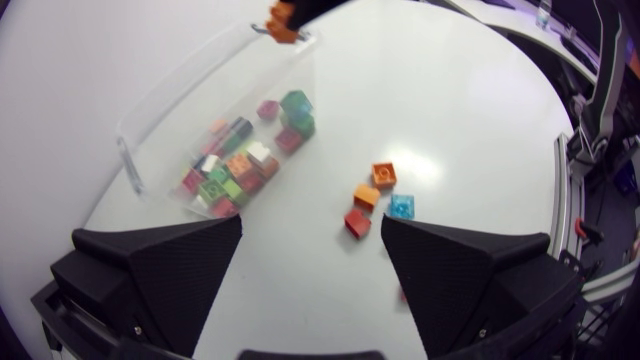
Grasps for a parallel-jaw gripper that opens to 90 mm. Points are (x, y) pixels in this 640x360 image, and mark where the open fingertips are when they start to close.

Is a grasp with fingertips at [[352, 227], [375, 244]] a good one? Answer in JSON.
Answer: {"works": false, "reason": "finger_hits_object"}

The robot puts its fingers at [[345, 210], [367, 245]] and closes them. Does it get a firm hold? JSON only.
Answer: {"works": true}

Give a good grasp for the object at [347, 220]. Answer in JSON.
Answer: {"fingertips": [[341, 213], [374, 239]]}

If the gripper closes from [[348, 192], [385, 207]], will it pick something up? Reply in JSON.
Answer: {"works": true}

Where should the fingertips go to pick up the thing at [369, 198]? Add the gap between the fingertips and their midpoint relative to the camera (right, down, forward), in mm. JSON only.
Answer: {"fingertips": [[350, 197], [380, 208]], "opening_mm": 45, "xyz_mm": [76, 55, 306]}

